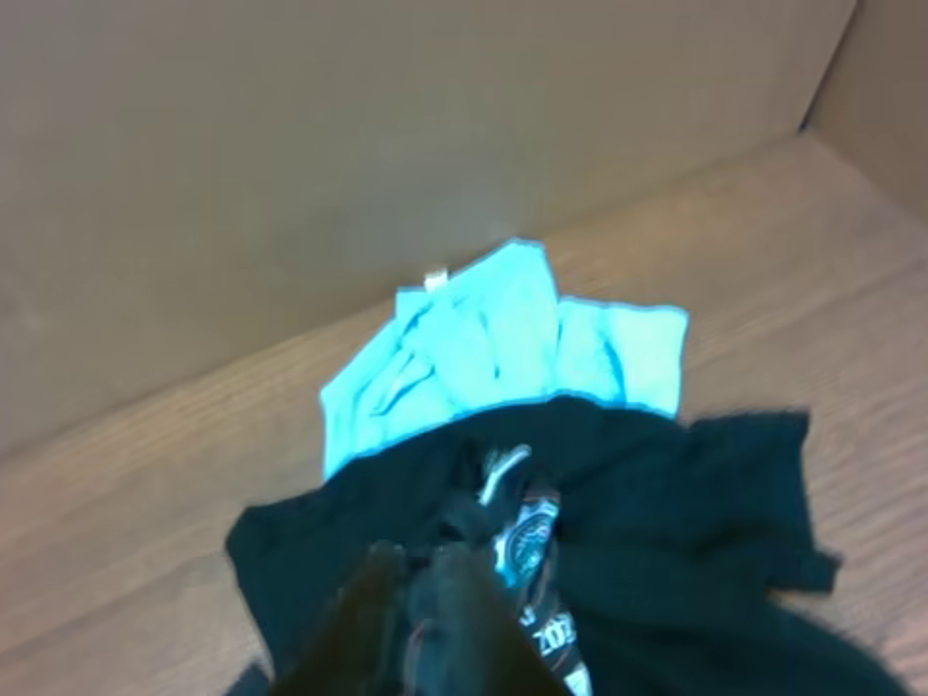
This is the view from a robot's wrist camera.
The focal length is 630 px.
<question>The distance from the gripper fingertips to the cloth at (x=683, y=538) is what?</question>
<answer>35.5 cm</answer>
<question>Should you shift left or right to be lined up with the light blue garment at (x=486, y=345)?</question>
<answer>Right</answer>
<question>Along the approach vector, what's the offset from the TCP to the light blue garment?</question>
<answer>38.8 cm</answer>
